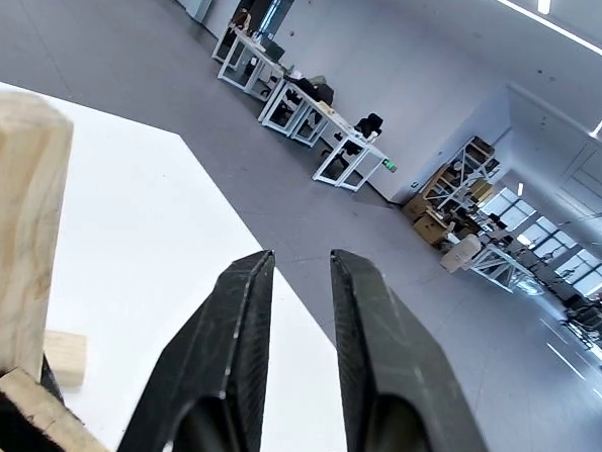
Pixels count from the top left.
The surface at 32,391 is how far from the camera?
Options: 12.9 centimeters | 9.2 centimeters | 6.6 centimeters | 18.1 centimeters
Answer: 9.2 centimeters
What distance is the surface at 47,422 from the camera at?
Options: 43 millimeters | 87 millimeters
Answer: 87 millimeters
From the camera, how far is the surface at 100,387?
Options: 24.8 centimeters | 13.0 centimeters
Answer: 24.8 centimeters
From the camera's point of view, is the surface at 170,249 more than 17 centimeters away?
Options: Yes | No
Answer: Yes
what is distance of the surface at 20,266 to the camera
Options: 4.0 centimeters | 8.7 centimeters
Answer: 8.7 centimeters
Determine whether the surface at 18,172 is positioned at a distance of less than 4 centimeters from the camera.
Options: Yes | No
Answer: No
